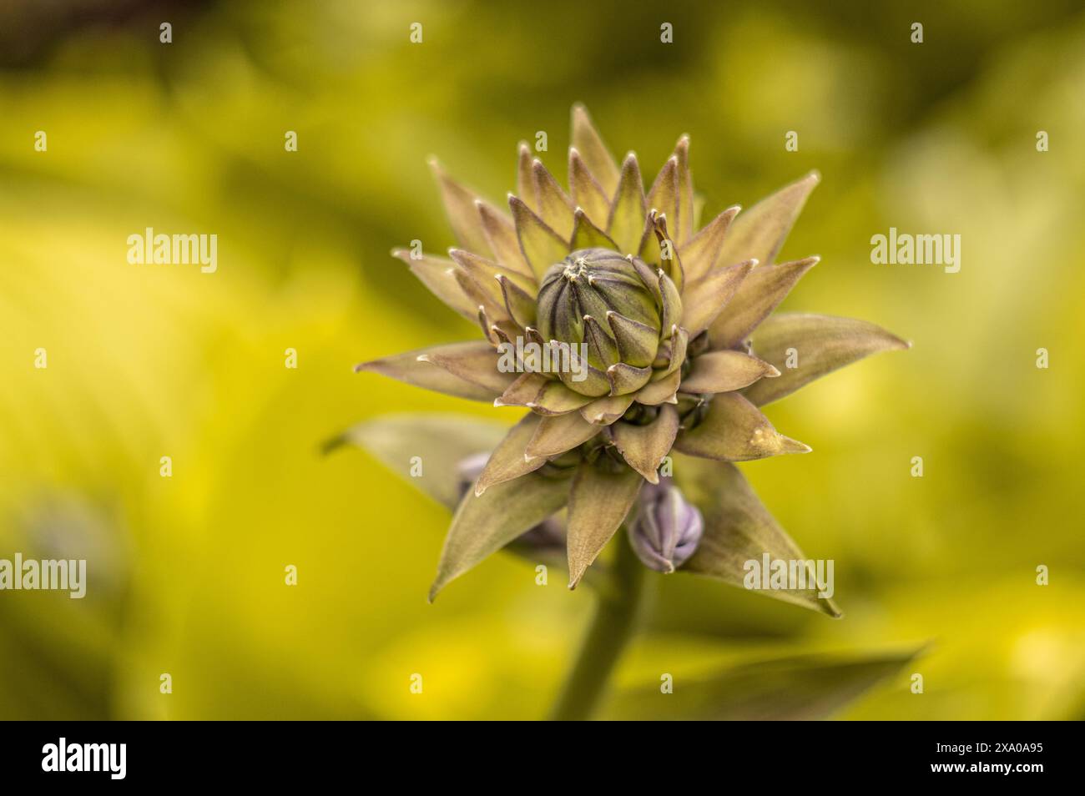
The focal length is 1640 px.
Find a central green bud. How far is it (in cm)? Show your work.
Position in the image: (608, 318)
Edges: (571, 253), (646, 383)
Size in the image = √((646 - 571)² + (383 - 253)²) = 150 px
True size ≈ 1.9 cm
Distance from the camera = focal length · true size / size in the image = 1640 · 1.9 / 150 = 20.8 cm
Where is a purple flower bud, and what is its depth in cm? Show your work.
Position in the image: (665, 527)
Edges: (664, 481), (666, 571)
Size in the image = √((666 - 664)² + (571 - 481)²) = 90 px
True size ≈ 1.2 cm
Distance from the camera = focal length · true size / size in the image = 1640 · 1.2 / 90 = 21.9 cm
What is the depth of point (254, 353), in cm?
33.3
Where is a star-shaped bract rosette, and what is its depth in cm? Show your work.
Position in the image: (622, 357)
Edges: (435, 162), (830, 612)
Size in the image = √((830 - 435)² + (612 - 162)²) = 599 px
True size ≈ 7.8 cm
Distance from the camera = focal length · true size / size in the image = 1640 · 7.8 / 599 = 21.4 cm
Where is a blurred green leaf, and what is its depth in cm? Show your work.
Position in the image: (764, 690)
Edges: (606, 712), (914, 655)
Size in the image = √((914 - 606)² + (712 - 655)²) = 313 px
True size ≈ 4.9 cm
Distance from the camera = focal length · true size / size in the image = 1640 · 4.9 / 313 = 25.7 cm
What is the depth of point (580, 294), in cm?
20.6
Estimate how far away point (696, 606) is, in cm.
34.7
